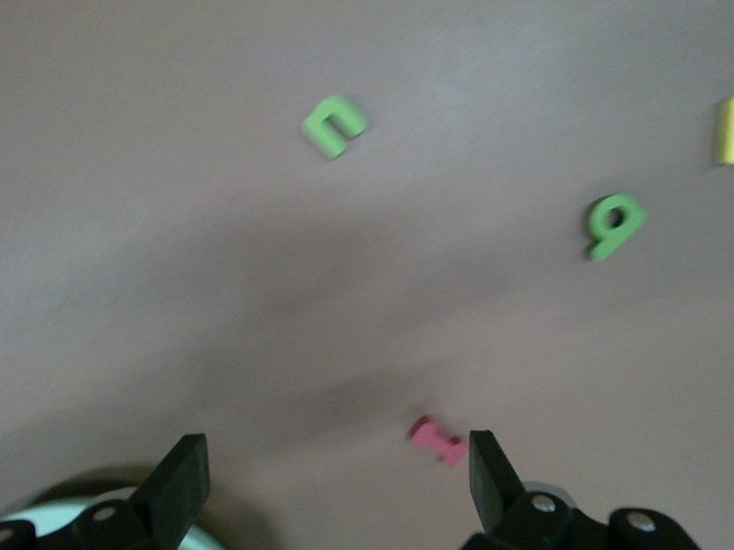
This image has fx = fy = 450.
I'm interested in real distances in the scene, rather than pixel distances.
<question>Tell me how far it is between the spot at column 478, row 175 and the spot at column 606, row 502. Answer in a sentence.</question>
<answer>The Euclidean distance from the spot at column 478, row 175 to the spot at column 606, row 502 measures 8.6 in.</answer>
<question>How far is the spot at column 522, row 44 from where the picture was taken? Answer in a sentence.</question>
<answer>Along the camera's viewing axis, the spot at column 522, row 44 is 8.5 in out.</answer>
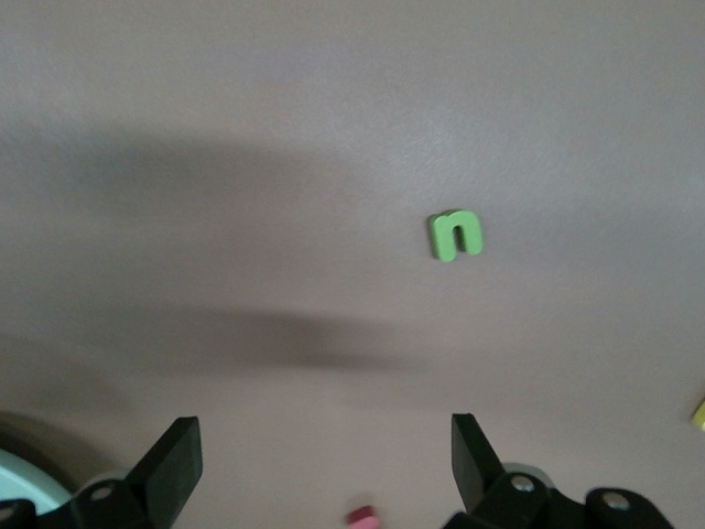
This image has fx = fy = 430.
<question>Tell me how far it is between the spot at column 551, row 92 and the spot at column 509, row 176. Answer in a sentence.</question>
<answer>The Euclidean distance from the spot at column 551, row 92 to the spot at column 509, row 176 measures 1.8 in.</answer>
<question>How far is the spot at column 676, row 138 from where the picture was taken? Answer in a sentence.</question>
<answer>Along the camera's viewing axis, the spot at column 676, row 138 is 8.9 in out.</answer>
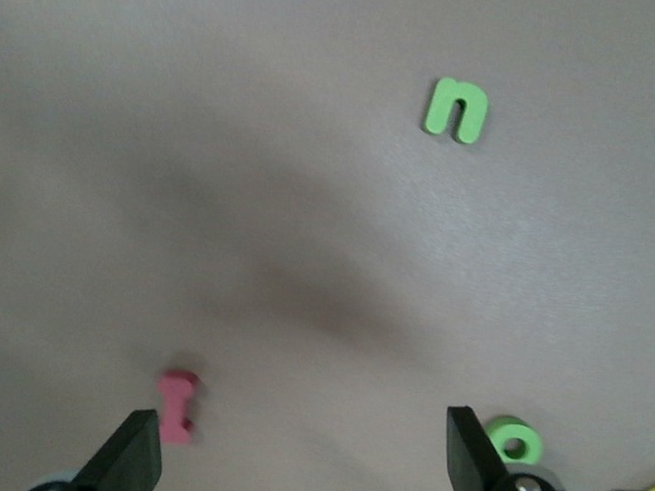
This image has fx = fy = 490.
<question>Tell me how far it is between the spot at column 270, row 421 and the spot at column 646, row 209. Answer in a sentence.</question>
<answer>The Euclidean distance from the spot at column 270, row 421 to the spot at column 646, row 209 measures 7.7 in.</answer>
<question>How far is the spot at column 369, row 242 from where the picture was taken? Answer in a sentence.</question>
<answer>Along the camera's viewing axis, the spot at column 369, row 242 is 8.6 in out.</answer>
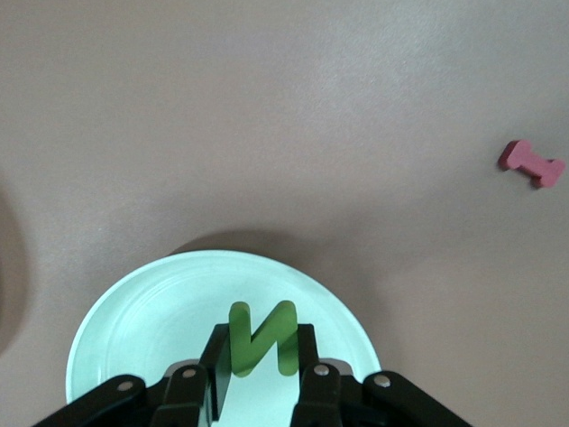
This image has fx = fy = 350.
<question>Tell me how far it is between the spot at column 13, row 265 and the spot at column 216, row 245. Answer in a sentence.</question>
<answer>The Euclidean distance from the spot at column 13, row 265 to the spot at column 216, row 245 measures 5.7 in.</answer>
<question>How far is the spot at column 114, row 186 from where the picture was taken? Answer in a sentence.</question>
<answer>Along the camera's viewing axis, the spot at column 114, row 186 is 8.9 in out.</answer>
